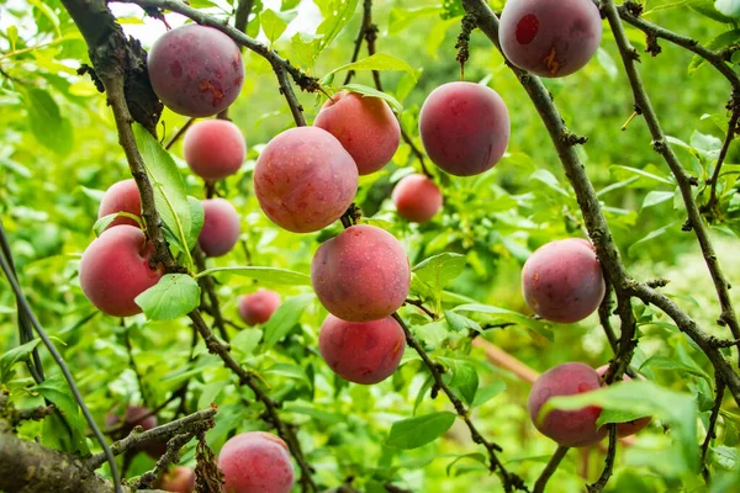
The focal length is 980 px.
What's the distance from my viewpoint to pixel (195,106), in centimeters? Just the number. 47.7
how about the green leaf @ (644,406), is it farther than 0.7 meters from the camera No.
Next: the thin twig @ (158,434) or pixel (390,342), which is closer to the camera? thin twig @ (158,434)
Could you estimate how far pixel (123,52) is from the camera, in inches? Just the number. 18.3
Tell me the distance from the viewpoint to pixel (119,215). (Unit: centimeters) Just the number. 50.5
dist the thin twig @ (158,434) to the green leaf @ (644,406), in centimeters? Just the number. 23.1
